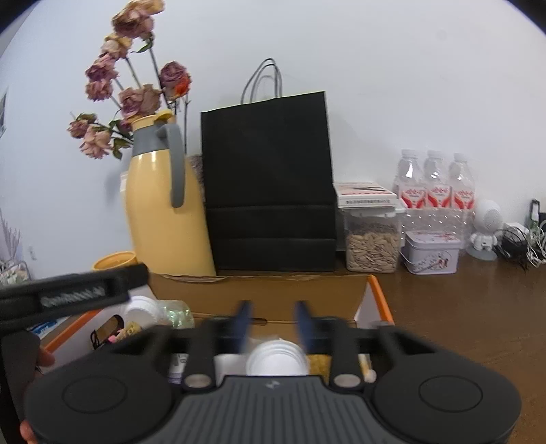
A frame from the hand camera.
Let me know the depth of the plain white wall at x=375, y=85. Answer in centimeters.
43.5 cm
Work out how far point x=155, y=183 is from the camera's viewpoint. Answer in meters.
0.351 m
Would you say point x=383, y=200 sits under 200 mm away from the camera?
No
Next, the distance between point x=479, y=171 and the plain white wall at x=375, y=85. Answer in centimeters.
31.4 cm
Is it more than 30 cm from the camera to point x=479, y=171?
Yes
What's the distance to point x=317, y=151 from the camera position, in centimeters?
40.6 cm
